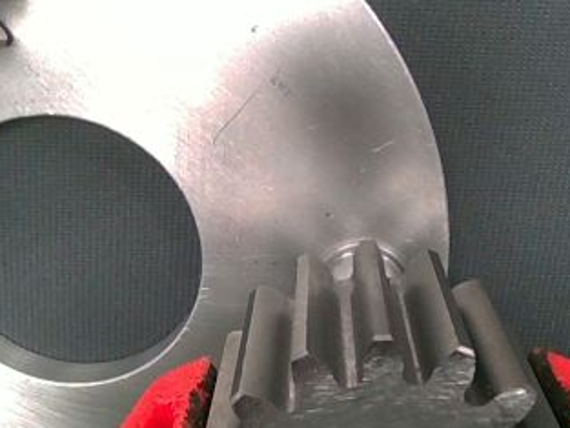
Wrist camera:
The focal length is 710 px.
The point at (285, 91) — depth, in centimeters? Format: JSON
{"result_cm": 11.8}
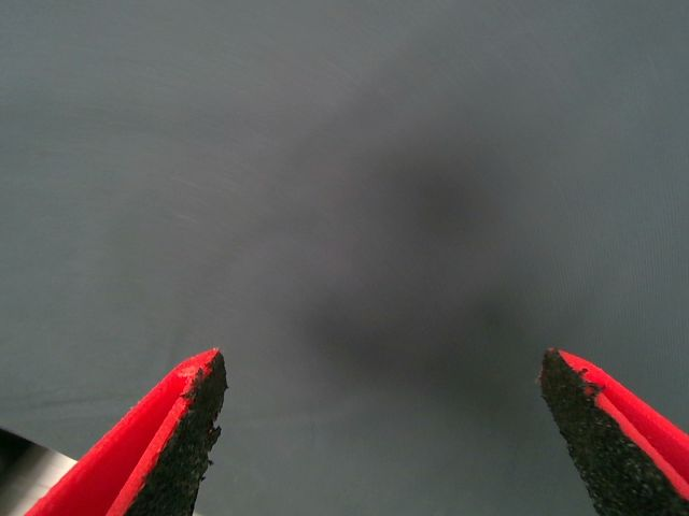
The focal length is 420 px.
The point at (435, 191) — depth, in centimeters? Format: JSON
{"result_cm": 15.9}
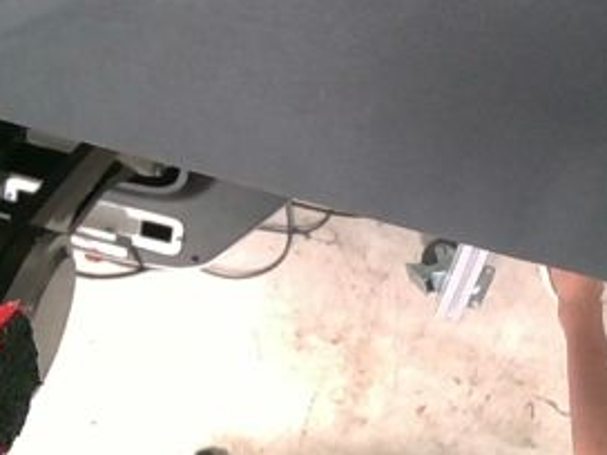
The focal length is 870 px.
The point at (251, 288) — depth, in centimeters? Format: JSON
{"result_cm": 166.0}
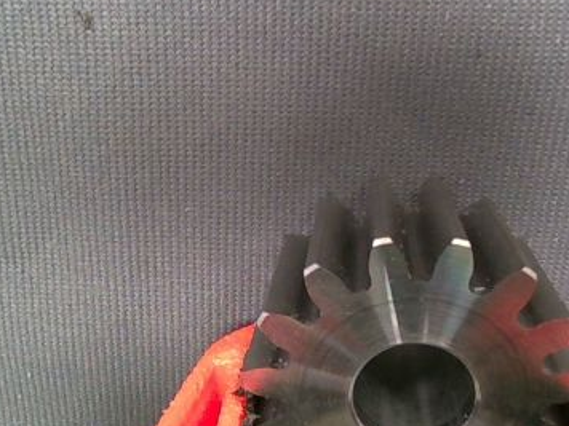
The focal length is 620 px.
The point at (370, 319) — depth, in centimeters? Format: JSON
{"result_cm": 7.2}
